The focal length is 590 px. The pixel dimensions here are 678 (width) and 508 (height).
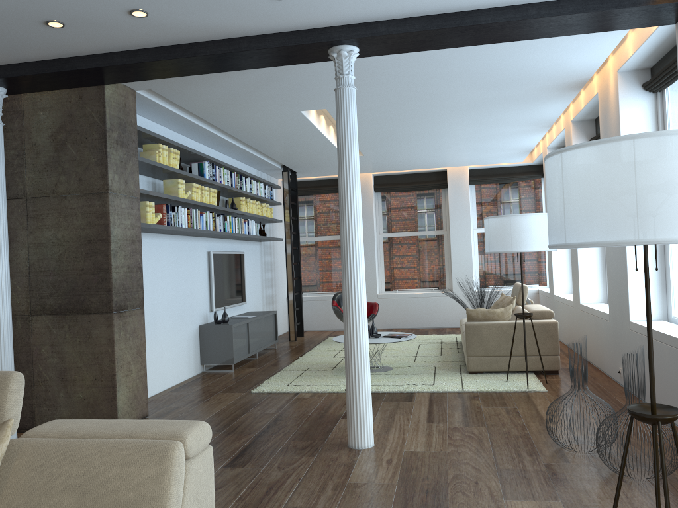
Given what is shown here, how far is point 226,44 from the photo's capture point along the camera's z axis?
426 cm

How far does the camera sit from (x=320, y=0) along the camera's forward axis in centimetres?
370

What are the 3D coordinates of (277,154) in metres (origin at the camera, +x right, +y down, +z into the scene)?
(-0.93, -1.50, 8.83)

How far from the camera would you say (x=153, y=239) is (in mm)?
6440

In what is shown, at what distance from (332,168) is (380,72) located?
17.1 ft

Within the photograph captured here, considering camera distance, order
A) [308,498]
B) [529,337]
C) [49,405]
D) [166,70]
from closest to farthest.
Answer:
[308,498], [166,70], [49,405], [529,337]

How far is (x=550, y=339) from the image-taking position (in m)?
6.42

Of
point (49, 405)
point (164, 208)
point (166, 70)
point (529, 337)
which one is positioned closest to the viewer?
point (166, 70)

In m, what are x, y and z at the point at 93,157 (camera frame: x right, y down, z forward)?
(-2.05, -0.81, 4.92)

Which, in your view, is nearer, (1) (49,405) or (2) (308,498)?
(2) (308,498)

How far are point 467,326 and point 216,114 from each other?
11.9ft

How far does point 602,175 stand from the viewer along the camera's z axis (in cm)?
201

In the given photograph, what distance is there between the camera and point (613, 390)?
560 cm

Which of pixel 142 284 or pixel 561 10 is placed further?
pixel 142 284

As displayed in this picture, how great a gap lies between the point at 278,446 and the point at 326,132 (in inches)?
181

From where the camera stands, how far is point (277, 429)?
4.78 meters

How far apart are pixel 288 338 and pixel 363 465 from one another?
22.3ft

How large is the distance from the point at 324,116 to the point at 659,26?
421 centimetres

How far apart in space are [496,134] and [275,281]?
16.0ft

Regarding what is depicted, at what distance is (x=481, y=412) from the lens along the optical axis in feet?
16.5

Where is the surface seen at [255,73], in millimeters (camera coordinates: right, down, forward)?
(-723, -1556, 5065)

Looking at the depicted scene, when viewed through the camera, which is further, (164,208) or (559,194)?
(164,208)

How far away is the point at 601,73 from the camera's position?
236 inches
